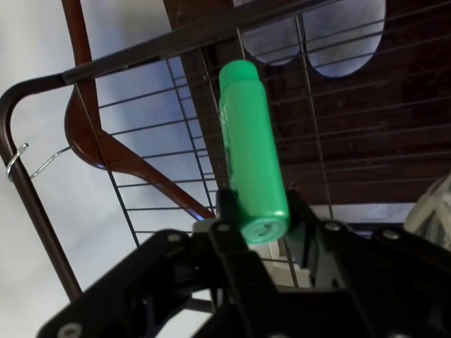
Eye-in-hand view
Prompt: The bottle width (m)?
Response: 0.024 m

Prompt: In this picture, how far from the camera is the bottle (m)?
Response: 0.161 m

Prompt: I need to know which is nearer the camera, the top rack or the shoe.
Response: the shoe

